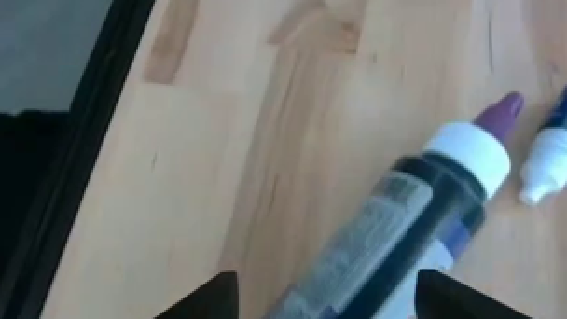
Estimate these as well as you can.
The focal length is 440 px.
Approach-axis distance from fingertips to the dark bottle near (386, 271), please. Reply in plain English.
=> The forward distance from the fingertips along the approach axis to the dark bottle near (386, 271) is 1.4cm.
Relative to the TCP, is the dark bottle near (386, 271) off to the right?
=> Yep
